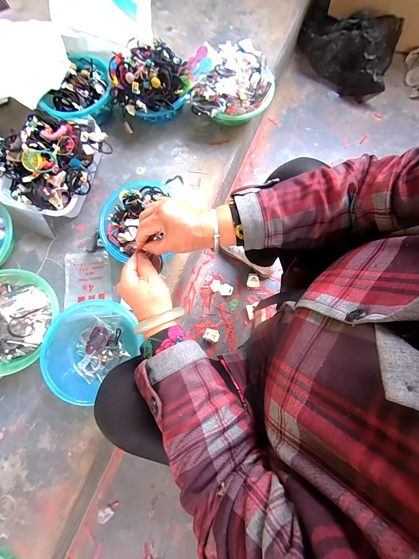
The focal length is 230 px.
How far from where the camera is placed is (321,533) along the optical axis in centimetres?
14.2

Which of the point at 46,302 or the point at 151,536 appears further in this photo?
the point at 151,536

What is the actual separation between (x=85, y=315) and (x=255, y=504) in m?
0.544

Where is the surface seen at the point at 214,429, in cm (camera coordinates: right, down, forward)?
(0.6, 17.0, 26.2)

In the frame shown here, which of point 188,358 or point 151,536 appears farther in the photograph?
point 151,536

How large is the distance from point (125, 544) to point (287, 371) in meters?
0.833

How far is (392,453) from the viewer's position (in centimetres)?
14.0

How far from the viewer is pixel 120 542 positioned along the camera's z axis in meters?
0.649

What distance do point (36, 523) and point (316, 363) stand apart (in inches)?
28.64

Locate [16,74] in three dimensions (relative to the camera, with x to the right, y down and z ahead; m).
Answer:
(-0.573, -0.611, 0.685)

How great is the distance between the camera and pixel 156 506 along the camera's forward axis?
677 millimetres

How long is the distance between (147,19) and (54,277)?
89.4 cm

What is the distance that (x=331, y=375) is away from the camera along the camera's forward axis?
19.2 cm

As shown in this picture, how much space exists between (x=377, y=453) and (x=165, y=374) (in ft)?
0.685

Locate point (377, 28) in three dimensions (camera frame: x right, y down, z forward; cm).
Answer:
(62.8, -93.8, 86.2)

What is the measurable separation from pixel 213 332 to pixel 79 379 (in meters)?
0.391

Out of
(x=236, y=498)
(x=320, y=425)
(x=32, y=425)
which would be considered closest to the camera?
(x=320, y=425)

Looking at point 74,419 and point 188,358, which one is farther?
point 74,419

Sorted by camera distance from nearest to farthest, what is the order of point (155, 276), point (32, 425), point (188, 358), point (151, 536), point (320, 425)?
point (320, 425) → point (188, 358) → point (155, 276) → point (32, 425) → point (151, 536)

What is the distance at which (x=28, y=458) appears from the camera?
0.532 meters

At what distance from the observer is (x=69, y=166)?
1.841ft

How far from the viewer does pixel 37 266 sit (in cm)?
62.8

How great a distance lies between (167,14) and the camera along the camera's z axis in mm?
855
